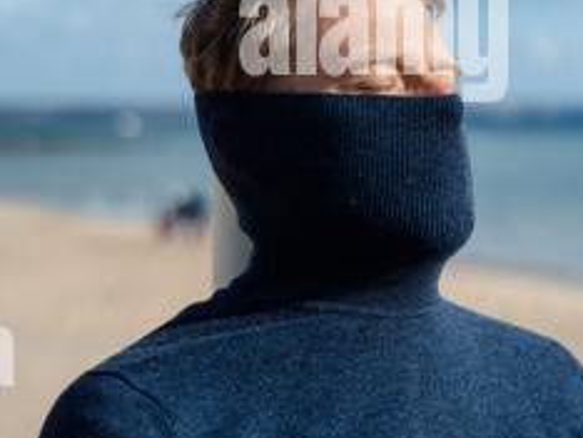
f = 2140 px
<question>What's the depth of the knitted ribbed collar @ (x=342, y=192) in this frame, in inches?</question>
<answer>Approximately 60.2 inches.</answer>
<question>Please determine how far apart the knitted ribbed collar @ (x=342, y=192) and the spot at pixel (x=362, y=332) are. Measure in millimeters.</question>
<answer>Approximately 106 millimeters.</answer>
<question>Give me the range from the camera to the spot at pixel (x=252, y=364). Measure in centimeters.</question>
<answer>Approximately 152.1 centimeters.</answer>
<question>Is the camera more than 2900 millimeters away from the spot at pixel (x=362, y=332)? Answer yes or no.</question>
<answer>No.</answer>
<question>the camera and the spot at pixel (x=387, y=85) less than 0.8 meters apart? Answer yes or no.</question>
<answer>No.</answer>
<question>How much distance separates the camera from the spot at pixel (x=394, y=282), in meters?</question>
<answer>Approximately 1.562 meters.</answer>
